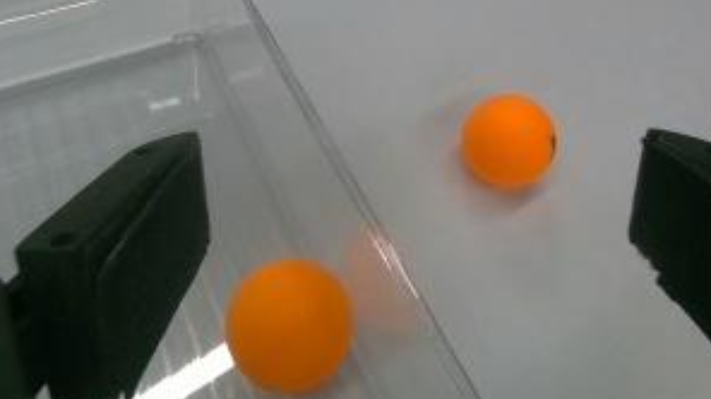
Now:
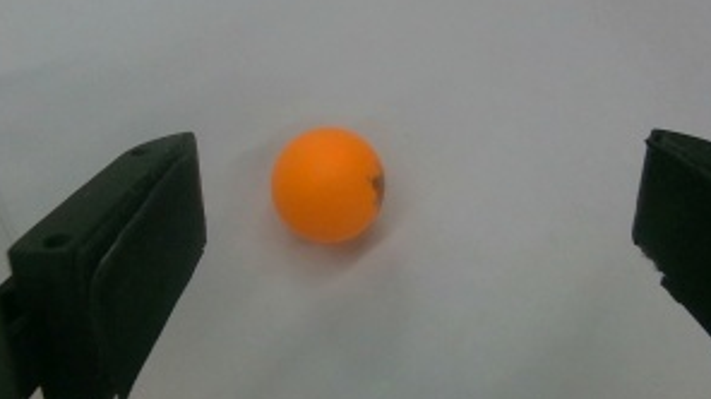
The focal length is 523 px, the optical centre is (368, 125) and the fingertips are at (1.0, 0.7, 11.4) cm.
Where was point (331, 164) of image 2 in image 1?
[517, 123]
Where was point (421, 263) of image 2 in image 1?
[571, 217]
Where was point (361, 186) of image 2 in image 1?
[539, 142]
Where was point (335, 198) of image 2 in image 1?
[518, 149]
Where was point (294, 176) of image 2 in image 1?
[486, 129]
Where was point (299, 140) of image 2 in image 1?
[488, 102]
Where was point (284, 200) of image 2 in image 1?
[472, 150]
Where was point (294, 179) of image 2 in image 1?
[486, 131]
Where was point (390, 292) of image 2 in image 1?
[547, 236]
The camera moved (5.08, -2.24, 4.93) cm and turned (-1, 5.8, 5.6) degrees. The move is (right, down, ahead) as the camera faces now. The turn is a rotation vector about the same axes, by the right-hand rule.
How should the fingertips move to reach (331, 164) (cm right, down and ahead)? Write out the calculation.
Match in image 1: (517, 123)
Lens distortion: small
Corrected for the turn = (517, 123) rotated by (1, -5.8, -5.6) degrees = (460, 102)
Disparity in x = 460 - 331 = 129 px
Pixels from centre = 460 - 368 = 92 px
Depth = (focal length · move right - pixels from centre · move ahead) / disparity = (523 · 5.08 - 92 · 4.93) / 129 = (2656.84 - 453.56) / 129 = 2203.28 / 129 = 17.1 cm
Right of the camera = (x - centre x) · depth / focal length = (331 - 368) · 17.1 / 523 = -1.2 cm
Down from the camera = (y - centre y) · depth / focal length = (164 - 125) · 17.1 / 523 = 1.3 cm
From the fingertips = (right, down, depth) - fingertips = (-1.2, 1.3, 17.1) - (1.0, 0.7, 11.4) = (-2.2, 0.6, 5.7) cm
Between the fingers? no
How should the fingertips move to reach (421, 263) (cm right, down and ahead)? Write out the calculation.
Match in image 1: (571, 217)
Lens distortion: small
Corrected for the turn = (571, 217) rotated by (1, -5.8, -5.6) degrees = (519, 188)
Disparity in x = 519 - 421 = 98 px
Pixels from centre = 519 - 368 = 151 px
Depth = (focal length · move right - pixels from centre · move ahead) / disparity = (523 · 5.08 - 151 · 4.93) / 98 = (2656.84 - 744.43) / 98 = 1912.41 / 98 = 19.5 cm
Right of the camera = (x - centre x) · depth / focal length = (421 - 368) · 19.5 / 523 = 2.0 cm
Down from the camera = (y - centre y) · depth / focal length = (263 - 125) · 19.5 / 523 = 5.1 cm
From the fingertips = (right, down, depth) - fingertips = (2.0, 5.1, 19.5) - (1.0, 0.7, 11.4) = (1.0, 4.4, 8.1) cm
Between the fingers? no
